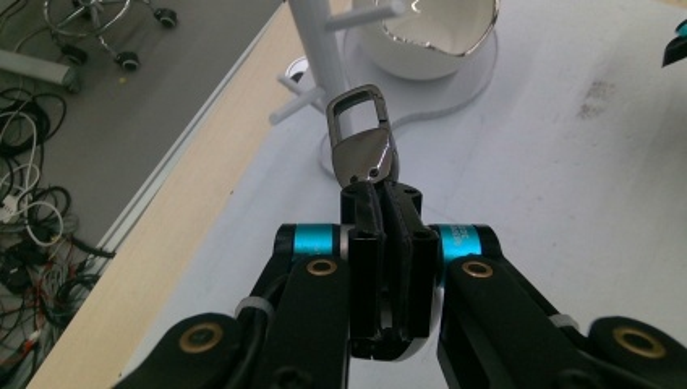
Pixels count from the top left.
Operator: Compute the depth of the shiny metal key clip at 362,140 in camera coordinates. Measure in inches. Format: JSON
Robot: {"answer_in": 6.4}
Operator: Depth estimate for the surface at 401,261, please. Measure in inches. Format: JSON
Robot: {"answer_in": 3.2}
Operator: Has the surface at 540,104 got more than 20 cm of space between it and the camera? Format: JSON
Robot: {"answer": true}
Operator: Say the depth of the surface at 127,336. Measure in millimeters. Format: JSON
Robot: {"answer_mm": 349}
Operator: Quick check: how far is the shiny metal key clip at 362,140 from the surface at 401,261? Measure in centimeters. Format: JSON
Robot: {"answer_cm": 9.0}
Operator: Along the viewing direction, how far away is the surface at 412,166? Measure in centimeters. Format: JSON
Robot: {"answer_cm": 35.5}
